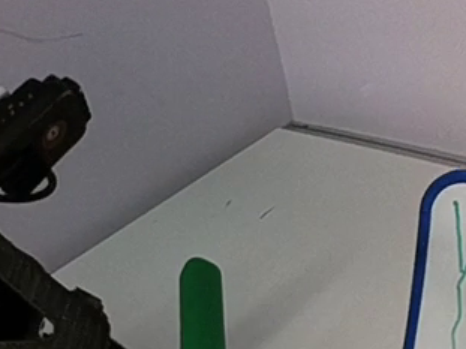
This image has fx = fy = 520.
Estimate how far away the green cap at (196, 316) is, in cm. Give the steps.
Actual span ≈ 1.1 cm
Endpoints: (179, 317), (221, 315)
Apparent span = sqrt((221 - 179)^2 + (317 - 315)^2) = 42 px
Depth = focal length * actual span / apparent span = 520 * 1.1 / 42 = 13.6 cm
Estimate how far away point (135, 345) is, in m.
0.480
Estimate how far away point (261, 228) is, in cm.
59.9
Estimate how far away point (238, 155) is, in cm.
77.3
